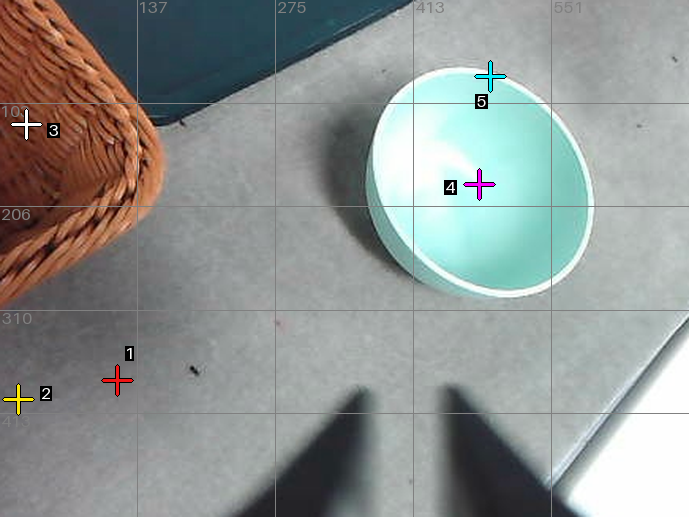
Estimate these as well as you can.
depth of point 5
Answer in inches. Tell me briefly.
By my estimate, point 5 is 14.7 inches from the camera.
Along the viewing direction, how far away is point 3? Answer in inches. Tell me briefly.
The camera is separated from point 3 by 12.6 inches.
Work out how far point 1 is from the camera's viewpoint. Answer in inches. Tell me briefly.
The distance from the camera to point 1 is 12.5 inches.
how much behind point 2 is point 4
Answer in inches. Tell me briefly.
The extra depth of point 4 over point 2 is 3.7 inches.
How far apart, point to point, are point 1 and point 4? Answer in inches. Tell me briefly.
Between point 1 and point 4, the distance is 8.4 inches.
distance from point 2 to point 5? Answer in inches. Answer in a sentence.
The direct distance between point 2 and point 5 works out to 10.5 inches.
